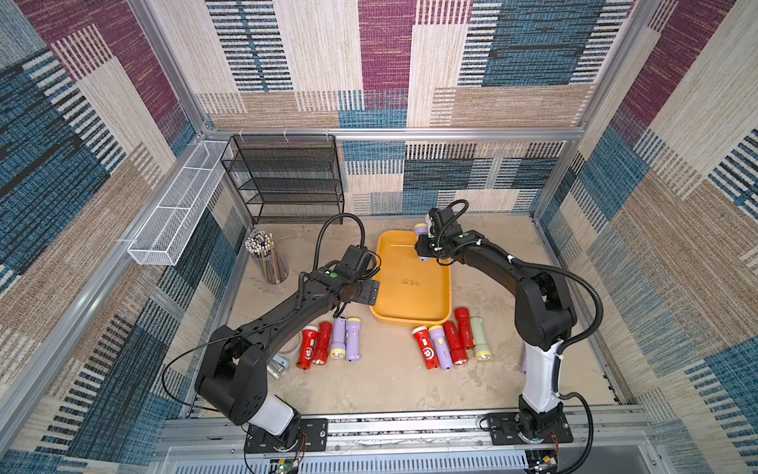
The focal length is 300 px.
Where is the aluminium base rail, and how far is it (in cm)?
(603, 448), 76.7 cm
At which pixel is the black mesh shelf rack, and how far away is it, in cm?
(283, 179), 111.4 cm
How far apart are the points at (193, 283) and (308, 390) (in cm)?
47.1
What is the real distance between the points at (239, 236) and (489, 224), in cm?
99.2
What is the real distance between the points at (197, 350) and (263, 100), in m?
0.776
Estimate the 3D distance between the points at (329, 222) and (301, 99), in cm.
42.5
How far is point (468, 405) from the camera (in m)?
0.792
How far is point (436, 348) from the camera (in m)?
0.863
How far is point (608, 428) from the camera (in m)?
0.765
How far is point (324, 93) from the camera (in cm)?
87.2
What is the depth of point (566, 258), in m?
1.081
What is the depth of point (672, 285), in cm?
68.3
